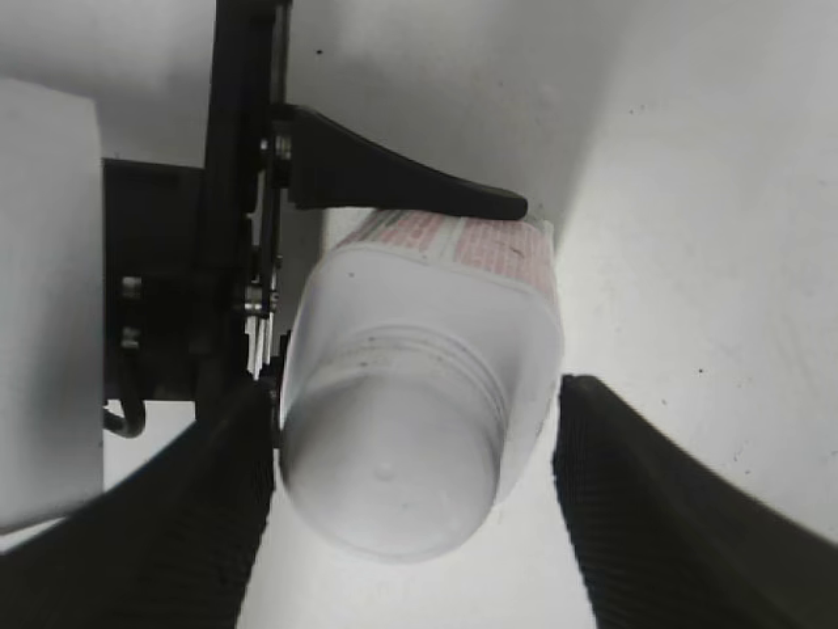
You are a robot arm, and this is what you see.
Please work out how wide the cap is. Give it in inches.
1.5 inches, roughly.

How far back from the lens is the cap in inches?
I'd say 4.3 inches.

